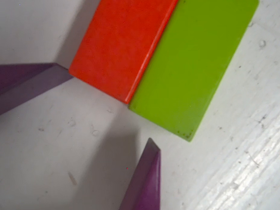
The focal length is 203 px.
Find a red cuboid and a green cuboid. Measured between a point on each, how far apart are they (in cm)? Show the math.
Red cuboid: at (129, 21), depth ≈ 8.4 cm
Green cuboid: at (195, 50), depth ≈ 8.2 cm
Offset in the image plane ≈ 2.9 cm
Depth offset = 8.4 − 8.2 = 0.2 cm
Distance = √(offset in the image plane² + depth offset²) = √(2.9² + 0.2²) = 2.9 cm
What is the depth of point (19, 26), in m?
0.12
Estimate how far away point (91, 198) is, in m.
0.12
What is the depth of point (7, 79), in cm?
8.9
